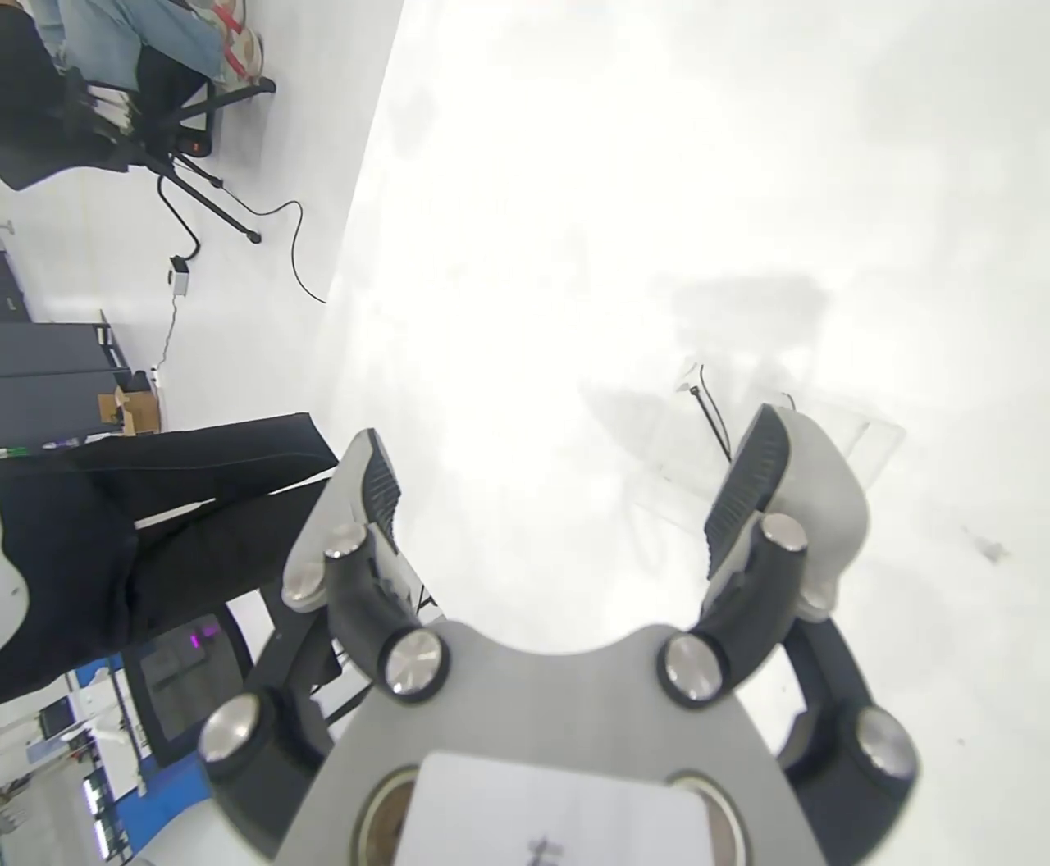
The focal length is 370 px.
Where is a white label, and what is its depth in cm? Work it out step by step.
Pixel: (476, 810)
Endpoints: (409, 809), (705, 809)
Size in the image = 705 − 409 = 296 px
True size ≈ 3.6 cm
Distance from the camera = focal length × true size ÷ size in the image = 370 × 3.6 ÷ 296 = 4.5 cm
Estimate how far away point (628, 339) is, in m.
0.240
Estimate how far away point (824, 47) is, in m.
0.168
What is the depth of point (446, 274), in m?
0.316
